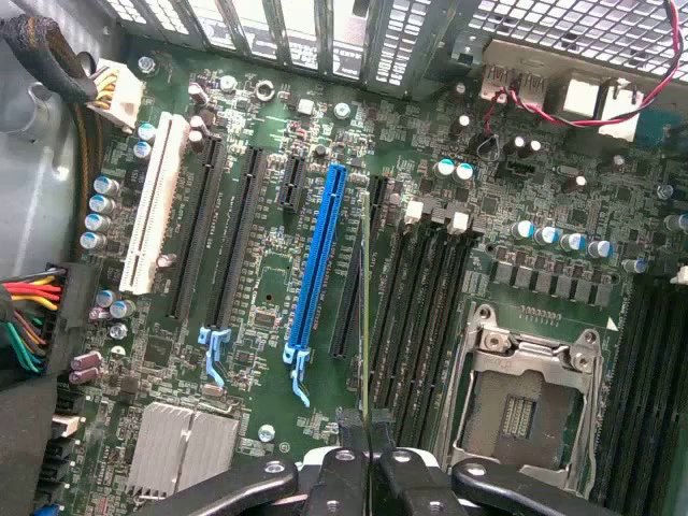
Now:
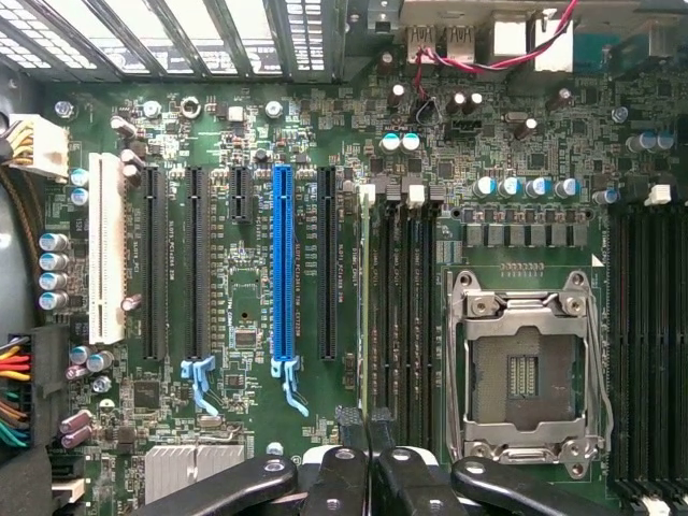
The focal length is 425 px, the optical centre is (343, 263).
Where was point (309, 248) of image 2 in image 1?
[344, 249]
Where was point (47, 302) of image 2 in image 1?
[87, 241]
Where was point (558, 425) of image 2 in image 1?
[541, 471]
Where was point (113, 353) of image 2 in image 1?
[136, 304]
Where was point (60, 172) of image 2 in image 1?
[129, 122]
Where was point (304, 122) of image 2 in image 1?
[368, 129]
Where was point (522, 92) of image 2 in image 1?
[578, 150]
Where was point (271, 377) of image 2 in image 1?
[281, 362]
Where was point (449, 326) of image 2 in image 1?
[460, 353]
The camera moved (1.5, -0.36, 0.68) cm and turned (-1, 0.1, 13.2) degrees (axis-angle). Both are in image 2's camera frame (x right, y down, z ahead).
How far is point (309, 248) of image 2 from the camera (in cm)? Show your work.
Match in image 1: (344, 249)
Lens distortion: small
Without the rotation = (344, 249) rotated by (1, -0.1, -13.2) degrees = (339, 242)
Shift in x = 339 - 309 = 30 px
Pixels from centre = 339 - 343 = -4 px
Depth = (focal length * move right - pixels from centre * move ahead) / shift = (425 * 1.5 - (-4) * 0.68) / 30 = (637.5 - (-2.72)) / 30 = 640.22 / 30 = 21.3 cm
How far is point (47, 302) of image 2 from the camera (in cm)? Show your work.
Match in image 1: (87, 241)
Lens distortion: small
Without the rotation = (87, 241) rotated by (1, -0.1, -13.2) degrees = (87, 293)
Shift in x = 87 - 47 = 40 px
Pixels from centre = 87 - 343 = -256 px
Depth = (focal length * move right - pixels from centre * move ahead) / shift = (425 * 1.5 - (-256) * 0.68) / 40 = (637.5 - (-174.08)) / 40 = 811.58 / 40 = 20.3 cm
